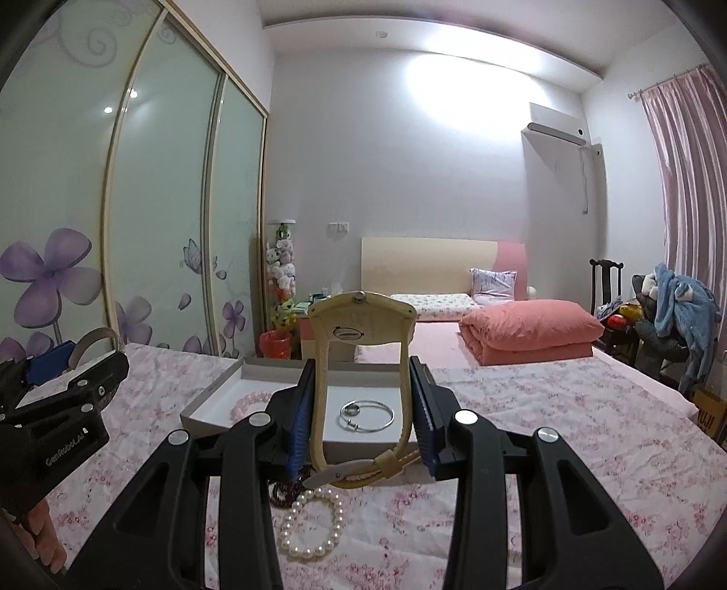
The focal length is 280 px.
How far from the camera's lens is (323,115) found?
2.143 meters

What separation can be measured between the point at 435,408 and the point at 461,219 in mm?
2418

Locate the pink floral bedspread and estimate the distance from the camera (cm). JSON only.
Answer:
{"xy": [568, 432], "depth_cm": 26.4}

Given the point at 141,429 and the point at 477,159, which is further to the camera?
the point at 477,159

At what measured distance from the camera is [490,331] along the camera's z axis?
113.8 centimetres

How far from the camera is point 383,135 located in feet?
7.094

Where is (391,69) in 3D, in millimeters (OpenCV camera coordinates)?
(270, -2173, 2042)

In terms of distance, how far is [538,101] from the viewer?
2.013 metres

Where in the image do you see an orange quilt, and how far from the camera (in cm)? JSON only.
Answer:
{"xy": [528, 330], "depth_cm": 109.7}

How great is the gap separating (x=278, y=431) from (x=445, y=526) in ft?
0.687

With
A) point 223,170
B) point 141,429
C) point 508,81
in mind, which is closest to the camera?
point 141,429

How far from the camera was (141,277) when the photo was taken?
0.959 m

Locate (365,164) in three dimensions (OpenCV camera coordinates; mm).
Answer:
(15, -1106, 2211)

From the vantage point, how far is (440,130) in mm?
2133

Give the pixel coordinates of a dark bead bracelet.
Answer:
(283, 491)

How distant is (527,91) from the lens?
200.1 centimetres

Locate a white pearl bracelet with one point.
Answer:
(313, 526)

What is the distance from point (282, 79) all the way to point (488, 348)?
9.476ft

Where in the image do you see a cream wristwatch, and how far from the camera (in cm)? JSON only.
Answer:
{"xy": [361, 326], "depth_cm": 11.8}

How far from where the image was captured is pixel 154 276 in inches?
41.45

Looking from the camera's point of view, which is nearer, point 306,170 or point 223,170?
point 223,170

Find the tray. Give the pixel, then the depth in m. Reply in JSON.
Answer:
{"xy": [204, 408], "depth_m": 0.321}

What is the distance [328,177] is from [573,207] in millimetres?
2448
